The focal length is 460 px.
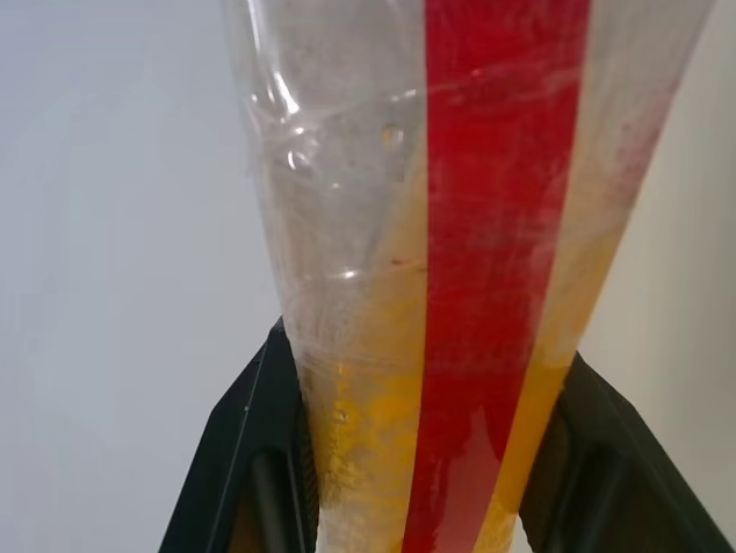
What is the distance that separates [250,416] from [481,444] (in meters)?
0.032

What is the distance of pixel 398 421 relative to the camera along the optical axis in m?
0.063

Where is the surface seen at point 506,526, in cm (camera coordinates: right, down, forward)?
(2.2, 4.0, 7.3)

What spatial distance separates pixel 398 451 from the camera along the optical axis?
6.4cm

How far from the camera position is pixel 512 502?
0.071m

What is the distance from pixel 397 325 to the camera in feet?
0.197

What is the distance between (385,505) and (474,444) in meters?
0.017

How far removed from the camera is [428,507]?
0.067m

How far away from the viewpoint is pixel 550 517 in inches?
2.61

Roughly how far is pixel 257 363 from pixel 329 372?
14mm

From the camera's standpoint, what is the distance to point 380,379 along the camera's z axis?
0.203 ft

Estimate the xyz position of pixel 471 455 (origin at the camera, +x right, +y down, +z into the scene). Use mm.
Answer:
(15, 25, 64)

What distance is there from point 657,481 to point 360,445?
41mm

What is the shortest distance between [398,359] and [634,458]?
1.41 inches

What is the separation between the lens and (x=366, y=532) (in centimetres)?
7.1

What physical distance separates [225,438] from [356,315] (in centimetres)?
2.4

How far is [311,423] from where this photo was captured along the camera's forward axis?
0.069m

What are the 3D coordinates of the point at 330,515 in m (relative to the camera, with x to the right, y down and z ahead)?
(-0.006, 0.038, 0.072)
